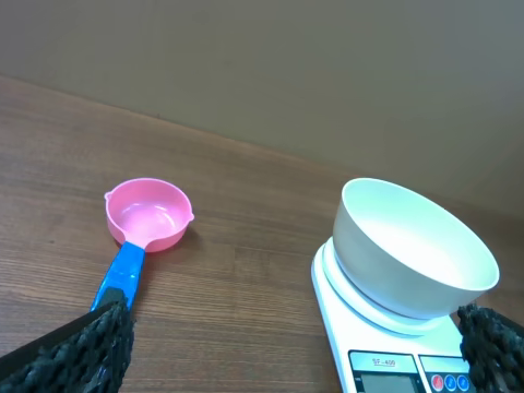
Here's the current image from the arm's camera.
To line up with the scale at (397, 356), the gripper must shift right.
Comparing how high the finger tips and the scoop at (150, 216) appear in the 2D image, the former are lower.
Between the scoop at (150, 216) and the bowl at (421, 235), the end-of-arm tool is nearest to the scoop.
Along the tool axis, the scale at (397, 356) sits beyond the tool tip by 14.2cm.
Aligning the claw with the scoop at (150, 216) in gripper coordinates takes 15.3cm left and 9.8cm down.
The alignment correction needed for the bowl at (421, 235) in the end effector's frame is 13.6cm right and 15.0cm down.
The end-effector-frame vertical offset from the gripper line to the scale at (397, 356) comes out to 18.4cm down.
